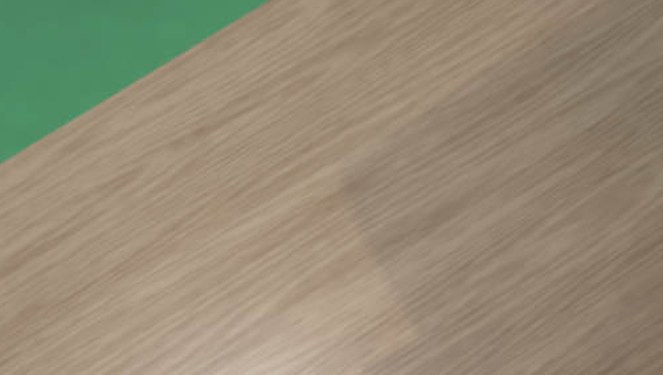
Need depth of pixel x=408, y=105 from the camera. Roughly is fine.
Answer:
64 centimeters
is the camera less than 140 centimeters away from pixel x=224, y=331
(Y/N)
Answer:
Y
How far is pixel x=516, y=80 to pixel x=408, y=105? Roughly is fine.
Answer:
9 centimeters
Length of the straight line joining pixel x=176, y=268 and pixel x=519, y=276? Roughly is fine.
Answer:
28 centimeters
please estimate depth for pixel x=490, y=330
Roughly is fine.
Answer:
59 centimeters
